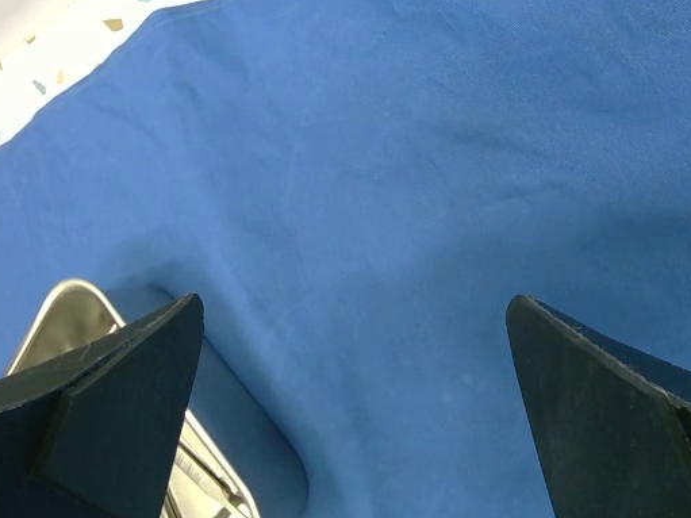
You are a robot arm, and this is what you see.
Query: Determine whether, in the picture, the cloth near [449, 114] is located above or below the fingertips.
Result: above
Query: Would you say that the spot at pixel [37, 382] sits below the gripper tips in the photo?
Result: yes
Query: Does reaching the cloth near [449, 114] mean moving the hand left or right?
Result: right
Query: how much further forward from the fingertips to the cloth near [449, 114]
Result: about 8.4 cm
